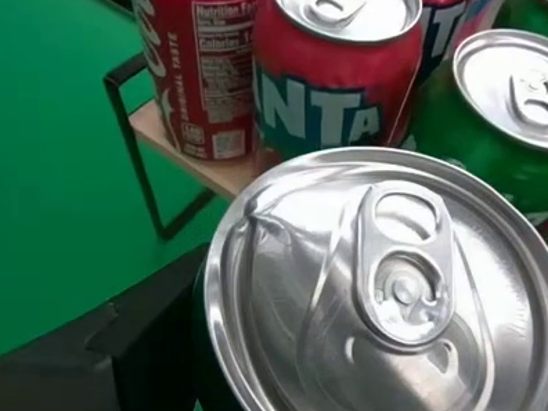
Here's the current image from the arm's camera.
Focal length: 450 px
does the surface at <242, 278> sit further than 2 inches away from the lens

Yes.

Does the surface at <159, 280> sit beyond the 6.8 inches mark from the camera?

No.

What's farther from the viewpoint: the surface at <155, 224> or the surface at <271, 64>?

The surface at <155, 224>.

